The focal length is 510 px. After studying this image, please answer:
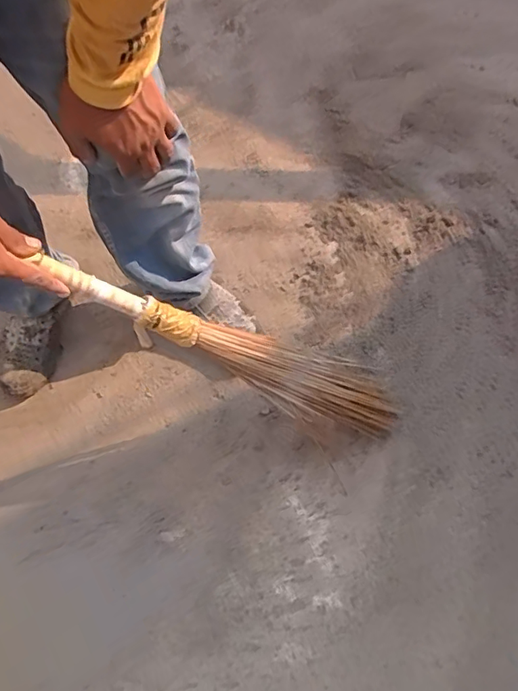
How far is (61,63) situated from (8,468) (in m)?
0.693

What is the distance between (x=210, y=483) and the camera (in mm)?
892

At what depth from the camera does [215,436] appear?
36.24 inches

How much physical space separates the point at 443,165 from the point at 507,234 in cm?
20.6

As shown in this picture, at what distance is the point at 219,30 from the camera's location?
1.251 m

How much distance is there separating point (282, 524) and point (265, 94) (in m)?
0.971

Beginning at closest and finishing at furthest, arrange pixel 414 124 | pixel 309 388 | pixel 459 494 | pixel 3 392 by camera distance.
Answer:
pixel 309 388, pixel 459 494, pixel 3 392, pixel 414 124

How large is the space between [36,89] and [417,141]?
862 mm

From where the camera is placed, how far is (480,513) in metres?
0.854

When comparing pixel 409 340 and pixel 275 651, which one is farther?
pixel 409 340

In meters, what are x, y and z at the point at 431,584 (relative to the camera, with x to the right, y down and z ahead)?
(0.282, 0.390, 0.821)

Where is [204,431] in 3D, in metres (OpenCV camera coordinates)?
(-0.100, 0.156, 0.923)

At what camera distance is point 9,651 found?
2.695 feet

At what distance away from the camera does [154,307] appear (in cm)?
63.7

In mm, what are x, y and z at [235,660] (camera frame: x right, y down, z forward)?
(-37, 498, 800)

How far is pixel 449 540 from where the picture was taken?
0.842 metres

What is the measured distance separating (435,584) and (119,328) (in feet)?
2.397

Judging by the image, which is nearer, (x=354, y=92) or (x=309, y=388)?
(x=309, y=388)

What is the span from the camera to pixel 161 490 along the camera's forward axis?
0.884 metres

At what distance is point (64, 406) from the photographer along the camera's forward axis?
0.942 metres

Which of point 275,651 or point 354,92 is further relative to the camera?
point 354,92

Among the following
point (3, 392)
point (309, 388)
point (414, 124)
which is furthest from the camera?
point (414, 124)

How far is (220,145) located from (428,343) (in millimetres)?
631
